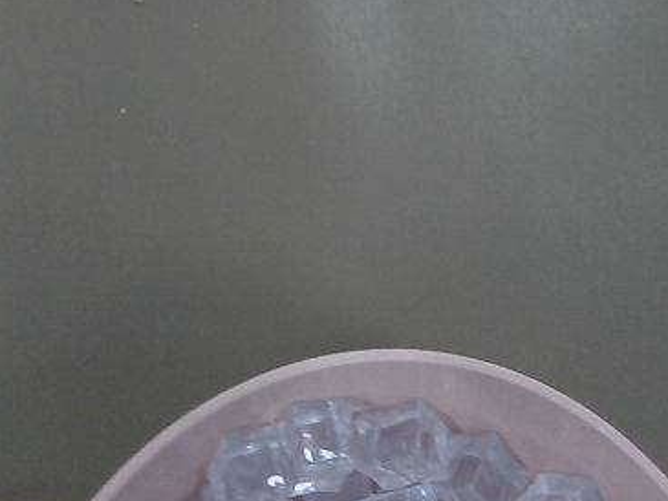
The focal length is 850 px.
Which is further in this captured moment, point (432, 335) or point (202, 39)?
point (202, 39)

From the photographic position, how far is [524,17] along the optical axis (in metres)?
0.40

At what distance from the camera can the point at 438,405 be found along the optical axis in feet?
0.89

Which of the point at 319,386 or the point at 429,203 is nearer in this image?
the point at 319,386

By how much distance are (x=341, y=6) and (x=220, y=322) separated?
0.16 meters

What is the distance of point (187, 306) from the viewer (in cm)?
35.0

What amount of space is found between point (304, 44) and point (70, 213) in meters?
0.13

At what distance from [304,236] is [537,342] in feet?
0.35

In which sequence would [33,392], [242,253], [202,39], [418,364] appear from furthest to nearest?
[202,39] → [242,253] → [33,392] → [418,364]

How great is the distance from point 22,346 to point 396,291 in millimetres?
150

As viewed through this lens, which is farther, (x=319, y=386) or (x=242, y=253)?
(x=242, y=253)

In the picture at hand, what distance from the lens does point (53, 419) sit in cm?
33.3

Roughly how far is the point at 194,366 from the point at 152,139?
10.1 cm

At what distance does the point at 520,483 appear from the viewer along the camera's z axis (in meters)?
0.28

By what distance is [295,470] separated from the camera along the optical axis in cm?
26.9

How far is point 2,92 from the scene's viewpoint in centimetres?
37.4

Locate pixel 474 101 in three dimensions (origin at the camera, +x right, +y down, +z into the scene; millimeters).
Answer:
(65, -69, 388)

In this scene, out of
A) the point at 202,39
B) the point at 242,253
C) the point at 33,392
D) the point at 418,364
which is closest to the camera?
the point at 418,364

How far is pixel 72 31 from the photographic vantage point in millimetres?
385

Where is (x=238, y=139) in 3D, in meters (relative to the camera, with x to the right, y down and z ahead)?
(-0.042, -0.049, 0.374)

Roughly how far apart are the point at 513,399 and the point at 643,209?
6.31 inches

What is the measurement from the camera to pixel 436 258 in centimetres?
36.3

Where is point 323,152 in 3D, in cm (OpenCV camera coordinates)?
(-0.5, -4.3, 37.5)
